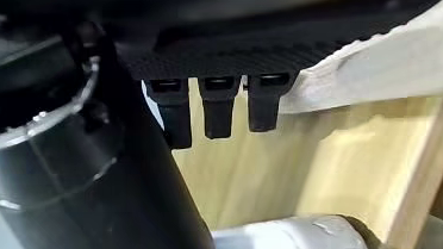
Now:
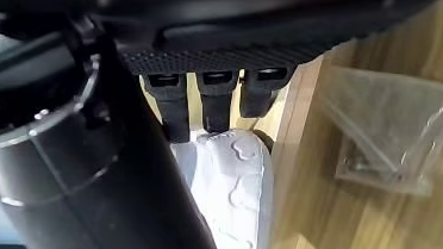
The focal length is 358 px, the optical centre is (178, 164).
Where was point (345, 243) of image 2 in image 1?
out of view
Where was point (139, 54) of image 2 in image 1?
on the gripper
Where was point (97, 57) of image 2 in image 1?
on the gripper
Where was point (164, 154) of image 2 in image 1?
on the gripper
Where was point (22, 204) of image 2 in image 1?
on the gripper
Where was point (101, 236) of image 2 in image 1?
on the gripper
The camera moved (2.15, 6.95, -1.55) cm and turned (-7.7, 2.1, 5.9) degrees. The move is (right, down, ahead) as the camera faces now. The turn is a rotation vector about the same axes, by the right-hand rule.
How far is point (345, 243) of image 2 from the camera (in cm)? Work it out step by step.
In image 1: out of view, so can't triangulate
Estimated depth: about 40.8 cm
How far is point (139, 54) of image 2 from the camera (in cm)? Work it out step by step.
In image 1: it moves with the camera, so can't triangulate
Estimated depth: about 6.7 cm
